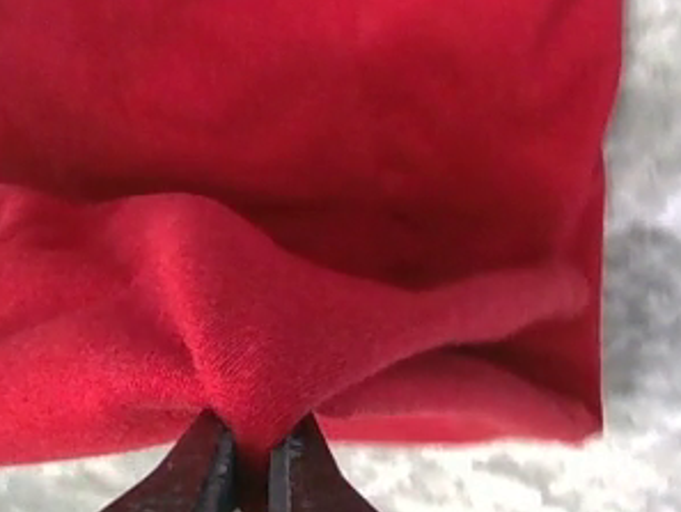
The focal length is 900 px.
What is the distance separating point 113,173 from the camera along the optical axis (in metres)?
0.312

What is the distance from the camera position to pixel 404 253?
290 mm

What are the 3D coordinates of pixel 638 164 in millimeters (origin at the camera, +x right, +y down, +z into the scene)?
(87, -27, 271)

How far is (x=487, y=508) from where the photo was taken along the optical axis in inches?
13.24

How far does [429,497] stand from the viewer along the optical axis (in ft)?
1.123

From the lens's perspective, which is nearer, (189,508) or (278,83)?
(189,508)

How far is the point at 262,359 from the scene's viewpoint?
0.458 feet

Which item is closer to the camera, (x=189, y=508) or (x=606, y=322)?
(x=189, y=508)

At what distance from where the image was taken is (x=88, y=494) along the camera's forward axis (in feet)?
1.311

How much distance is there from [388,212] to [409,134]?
1.08 inches

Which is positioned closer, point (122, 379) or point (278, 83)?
point (122, 379)

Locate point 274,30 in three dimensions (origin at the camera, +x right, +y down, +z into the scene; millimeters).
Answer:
(-20, -68, 276)

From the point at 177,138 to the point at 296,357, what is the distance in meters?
0.169

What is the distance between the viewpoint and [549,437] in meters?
0.284

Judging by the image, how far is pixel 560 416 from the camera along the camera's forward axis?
0.277 m

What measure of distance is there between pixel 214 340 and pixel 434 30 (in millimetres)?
147

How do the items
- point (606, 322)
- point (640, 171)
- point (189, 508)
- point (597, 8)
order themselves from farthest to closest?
point (606, 322) → point (640, 171) → point (597, 8) → point (189, 508)

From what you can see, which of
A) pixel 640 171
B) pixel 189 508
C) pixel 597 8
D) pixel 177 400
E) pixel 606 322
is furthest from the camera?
pixel 606 322

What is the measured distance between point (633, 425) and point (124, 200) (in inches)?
7.28

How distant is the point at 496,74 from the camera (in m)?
0.260

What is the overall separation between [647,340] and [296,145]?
0.128 m

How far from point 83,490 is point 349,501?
334mm

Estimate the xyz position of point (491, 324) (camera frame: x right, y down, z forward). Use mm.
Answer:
(38, 18, 231)
